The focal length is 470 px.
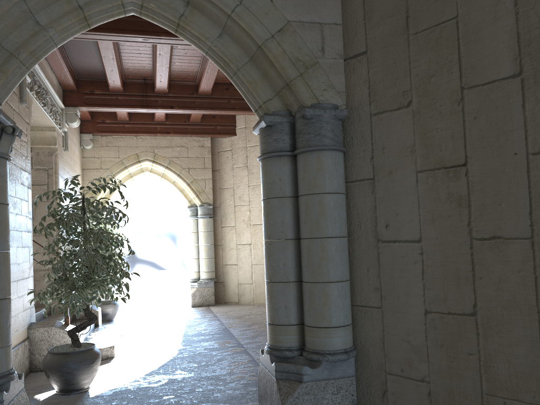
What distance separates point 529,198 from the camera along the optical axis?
1913 mm

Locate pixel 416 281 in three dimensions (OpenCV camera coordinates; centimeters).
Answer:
(72, 28, 229)

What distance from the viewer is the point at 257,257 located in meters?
7.93

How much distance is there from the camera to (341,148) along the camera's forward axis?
248cm

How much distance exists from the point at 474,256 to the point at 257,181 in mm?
6031

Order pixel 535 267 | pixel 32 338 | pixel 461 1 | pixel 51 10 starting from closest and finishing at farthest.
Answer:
1. pixel 535 267
2. pixel 461 1
3. pixel 51 10
4. pixel 32 338

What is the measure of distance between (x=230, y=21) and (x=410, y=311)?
5.77 ft

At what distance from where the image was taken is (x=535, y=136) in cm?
190

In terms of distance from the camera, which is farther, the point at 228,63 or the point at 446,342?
the point at 228,63

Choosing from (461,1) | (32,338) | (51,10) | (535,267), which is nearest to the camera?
(535,267)

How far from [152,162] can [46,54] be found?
5.60 metres

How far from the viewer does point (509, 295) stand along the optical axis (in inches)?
77.6

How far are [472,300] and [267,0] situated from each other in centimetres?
180

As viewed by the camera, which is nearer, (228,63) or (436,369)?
(436,369)

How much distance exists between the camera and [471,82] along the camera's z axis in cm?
209

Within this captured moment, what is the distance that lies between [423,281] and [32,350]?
3.44 meters

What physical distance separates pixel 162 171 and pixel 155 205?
181cm

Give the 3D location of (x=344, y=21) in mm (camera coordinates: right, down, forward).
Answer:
(417, -1135, 2613)

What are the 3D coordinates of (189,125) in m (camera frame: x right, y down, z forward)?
(-1.37, -1.68, 7.98)

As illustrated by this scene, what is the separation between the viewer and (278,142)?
257 cm

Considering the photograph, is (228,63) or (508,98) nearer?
(508,98)

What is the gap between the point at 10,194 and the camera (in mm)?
3728

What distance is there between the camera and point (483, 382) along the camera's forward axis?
205 centimetres
